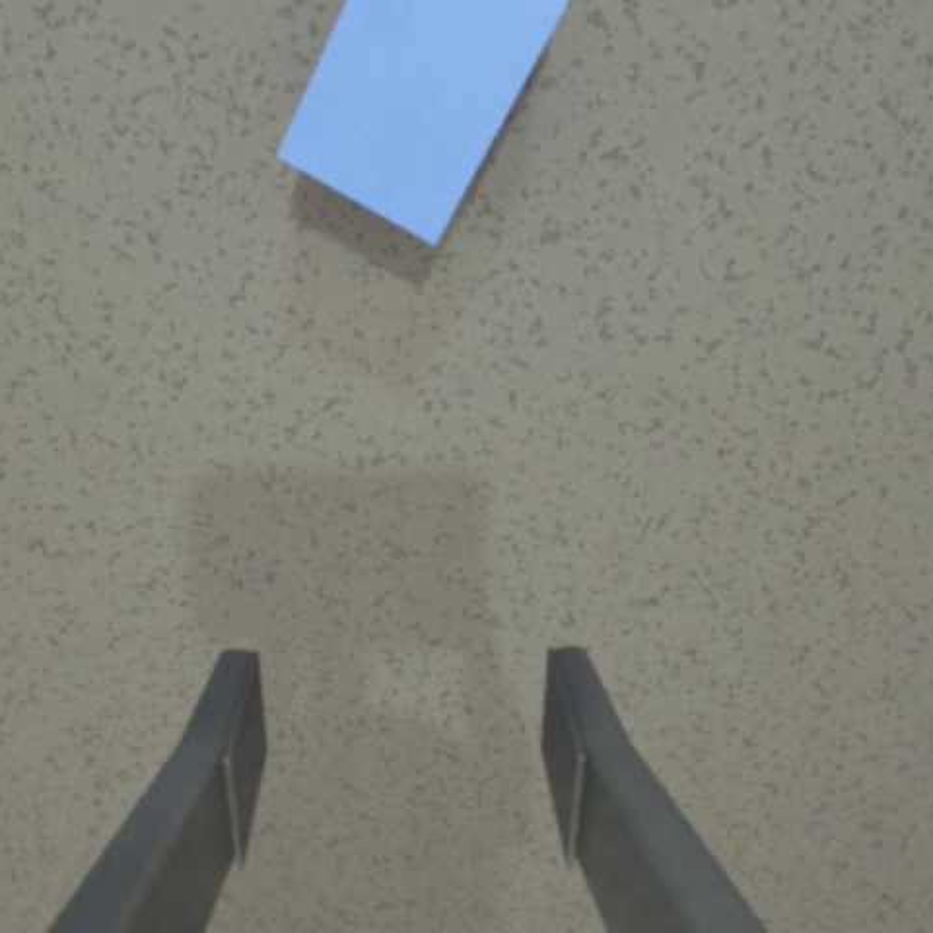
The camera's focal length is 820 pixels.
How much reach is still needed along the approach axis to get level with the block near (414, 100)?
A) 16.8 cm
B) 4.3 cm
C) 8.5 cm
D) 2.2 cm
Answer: C
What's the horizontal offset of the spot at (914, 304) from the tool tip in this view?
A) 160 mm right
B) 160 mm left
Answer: A
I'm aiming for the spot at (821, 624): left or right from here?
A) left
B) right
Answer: B
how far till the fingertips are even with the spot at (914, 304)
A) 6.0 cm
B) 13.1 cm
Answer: B
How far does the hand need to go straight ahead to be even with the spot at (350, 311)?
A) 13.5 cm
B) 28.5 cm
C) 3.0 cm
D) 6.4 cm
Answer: A
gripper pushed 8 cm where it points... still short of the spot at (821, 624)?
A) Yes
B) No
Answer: A
